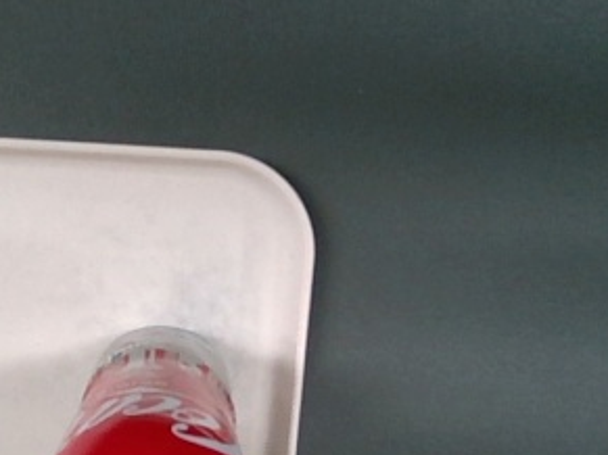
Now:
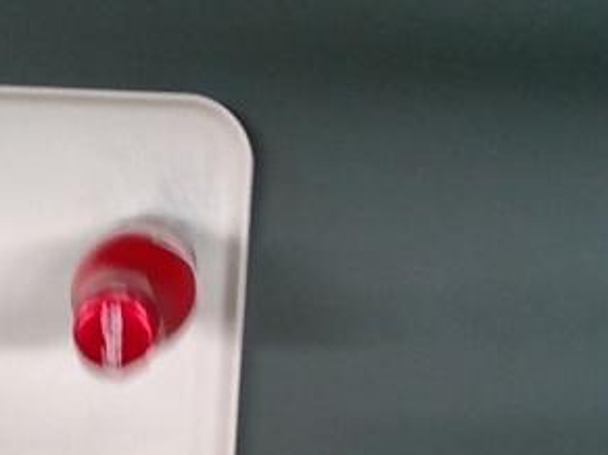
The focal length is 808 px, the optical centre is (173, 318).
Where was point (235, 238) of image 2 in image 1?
[284, 362]
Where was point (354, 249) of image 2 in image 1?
[455, 374]
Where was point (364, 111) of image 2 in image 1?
[478, 177]
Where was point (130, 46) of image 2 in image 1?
[134, 79]
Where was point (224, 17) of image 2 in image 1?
[275, 37]
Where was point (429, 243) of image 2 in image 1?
[563, 366]
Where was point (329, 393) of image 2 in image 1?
out of view
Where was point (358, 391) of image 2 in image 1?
out of view
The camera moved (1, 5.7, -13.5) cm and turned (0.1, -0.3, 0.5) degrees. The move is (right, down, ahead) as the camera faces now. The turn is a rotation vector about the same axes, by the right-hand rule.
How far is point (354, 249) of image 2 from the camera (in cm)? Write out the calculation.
In image 1: (455, 374)
Lens distortion: small
Corrected for the turn = (455, 374) rotated by (-0.1, 0.3, -0.5) degrees = (460, 373)
Disparity in y = 373 - 249 = 124 px
Pixels from centre = 373 - 318 = 55 px
Depth = (focal length · move down - pixels from centre · move ahead) / disparity = (808 · 5.7 - 55 · (-13.5)) / 124 = (4605.6 - (-742.5)) / 124 = 5348.1 / 124 = 43.1 cm
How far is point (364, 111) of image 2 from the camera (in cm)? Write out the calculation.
In image 1: (478, 177)
Lens distortion: small
Corrected for the turn = (478, 177) rotated by (-0.1, 0.3, -0.5) degrees = (482, 175)
Disparity in x = 482 - 364 = 118 px
Pixels from centre = 482 - 173 = 309 px
Depth = (focal length · move right - pixels from centre · move ahead) / disparity = (808 · 1 - 309 · (-13.5)) / 118 = (808 - (-4171.5)) / 118 = 4979.5 / 118 = 42.2 cm
